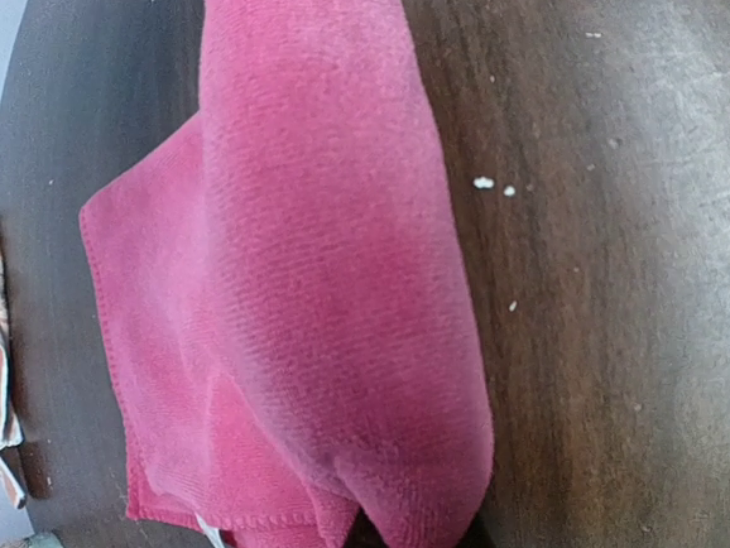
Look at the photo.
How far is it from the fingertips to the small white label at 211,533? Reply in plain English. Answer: Straight-line range from the fingertips to the small white label at 211,533: 90 mm.
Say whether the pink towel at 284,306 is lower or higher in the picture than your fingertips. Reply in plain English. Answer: In the picture, the pink towel at 284,306 appears higher than the fingertips.
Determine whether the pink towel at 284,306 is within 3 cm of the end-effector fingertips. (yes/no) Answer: No.
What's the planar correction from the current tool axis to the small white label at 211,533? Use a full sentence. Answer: Move the gripper 75 mm to the left and 49 mm down.
